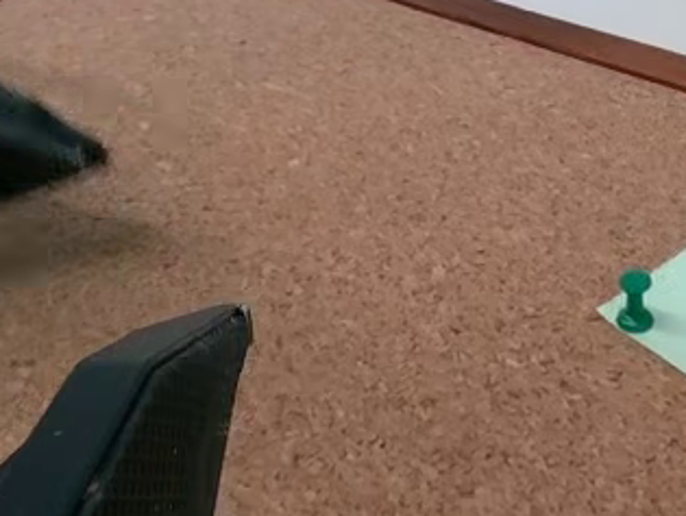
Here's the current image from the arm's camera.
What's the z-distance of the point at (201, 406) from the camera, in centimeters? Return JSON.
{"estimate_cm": 8.9}
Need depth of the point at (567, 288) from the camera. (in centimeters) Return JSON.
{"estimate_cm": 18.7}
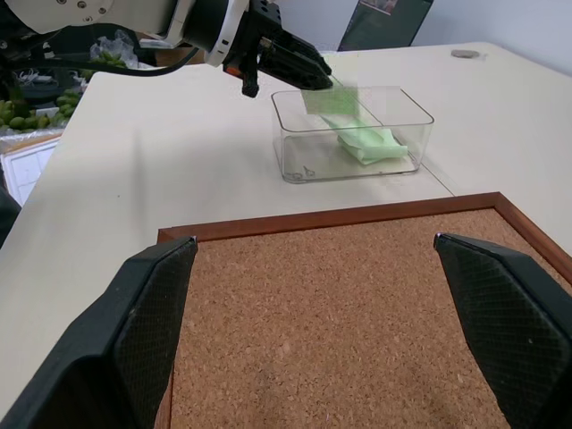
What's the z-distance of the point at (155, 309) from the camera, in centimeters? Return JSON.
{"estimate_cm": 7.0}
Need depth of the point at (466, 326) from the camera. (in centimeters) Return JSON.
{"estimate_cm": 8.7}
